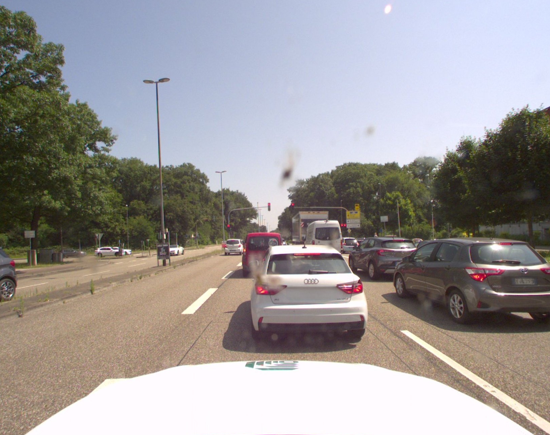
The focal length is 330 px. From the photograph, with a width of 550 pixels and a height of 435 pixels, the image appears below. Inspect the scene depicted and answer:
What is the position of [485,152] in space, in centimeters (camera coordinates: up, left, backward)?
(373, -1239, -1985)

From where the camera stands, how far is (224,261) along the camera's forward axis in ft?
73.5

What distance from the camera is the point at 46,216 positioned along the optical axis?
36302 mm

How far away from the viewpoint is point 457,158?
79.9 ft

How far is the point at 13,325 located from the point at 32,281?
502 cm

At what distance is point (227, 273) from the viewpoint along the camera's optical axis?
566 inches

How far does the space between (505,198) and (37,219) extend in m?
42.4

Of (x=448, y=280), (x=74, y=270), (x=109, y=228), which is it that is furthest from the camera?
(x=109, y=228)

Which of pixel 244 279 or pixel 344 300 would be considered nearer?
pixel 344 300

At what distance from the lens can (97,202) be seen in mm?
33902

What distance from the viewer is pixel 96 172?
1332 inches

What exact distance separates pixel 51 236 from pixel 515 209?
286 ft

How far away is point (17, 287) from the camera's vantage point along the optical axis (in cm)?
937

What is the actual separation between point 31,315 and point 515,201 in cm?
2176

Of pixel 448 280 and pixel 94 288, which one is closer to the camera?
pixel 448 280

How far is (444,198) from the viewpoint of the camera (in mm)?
24350

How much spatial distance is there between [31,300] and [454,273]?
30.3 feet

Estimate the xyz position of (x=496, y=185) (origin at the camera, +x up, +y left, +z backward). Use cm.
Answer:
(173, -1221, -1850)

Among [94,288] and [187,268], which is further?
[187,268]

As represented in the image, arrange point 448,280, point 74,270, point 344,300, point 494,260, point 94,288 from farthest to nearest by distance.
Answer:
point 74,270 > point 94,288 > point 448,280 > point 494,260 > point 344,300

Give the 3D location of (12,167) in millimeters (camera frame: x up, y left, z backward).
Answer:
(2823, 15325, -18864)

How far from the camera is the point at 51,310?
684 cm

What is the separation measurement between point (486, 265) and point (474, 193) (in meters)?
16.9
